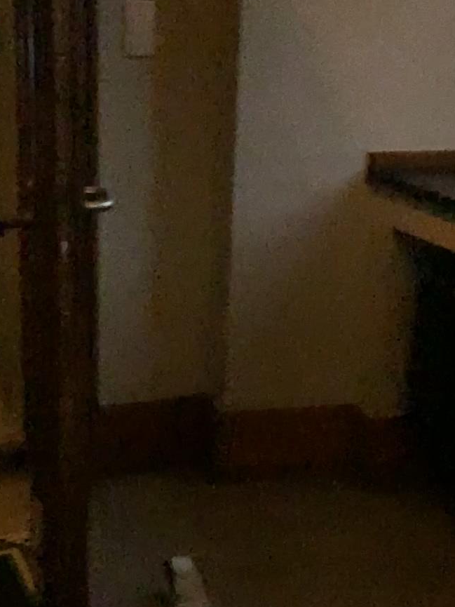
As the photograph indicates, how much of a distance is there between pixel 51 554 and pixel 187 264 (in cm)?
130

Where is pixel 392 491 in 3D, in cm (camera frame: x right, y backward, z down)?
(47, -318, 54)

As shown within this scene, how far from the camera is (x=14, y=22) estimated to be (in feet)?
5.78

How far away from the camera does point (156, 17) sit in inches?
116

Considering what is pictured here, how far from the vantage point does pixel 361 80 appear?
302cm

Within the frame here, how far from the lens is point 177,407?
10.8ft

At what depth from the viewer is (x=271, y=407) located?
3.23 meters

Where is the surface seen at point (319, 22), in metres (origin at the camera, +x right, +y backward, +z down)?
(0.24, -2.94, -0.73)

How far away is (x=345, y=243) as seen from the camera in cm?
314

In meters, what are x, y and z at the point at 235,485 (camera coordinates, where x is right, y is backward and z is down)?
(0.02, -3.19, 0.53)

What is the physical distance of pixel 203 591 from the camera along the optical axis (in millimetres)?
2648

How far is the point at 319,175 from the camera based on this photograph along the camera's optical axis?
3.06 meters

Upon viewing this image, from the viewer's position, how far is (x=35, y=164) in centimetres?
181
